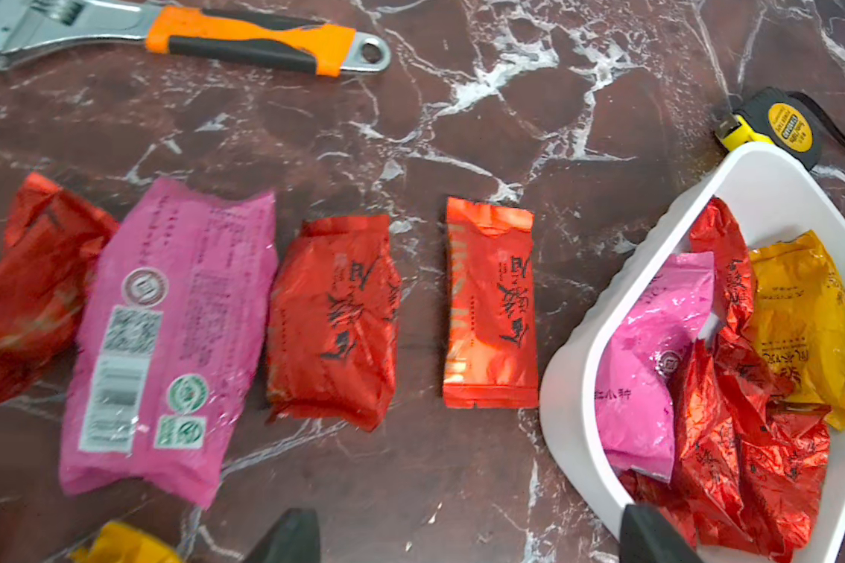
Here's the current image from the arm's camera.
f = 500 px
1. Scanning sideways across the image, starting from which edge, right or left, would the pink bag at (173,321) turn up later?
right
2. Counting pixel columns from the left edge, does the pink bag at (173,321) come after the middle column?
no
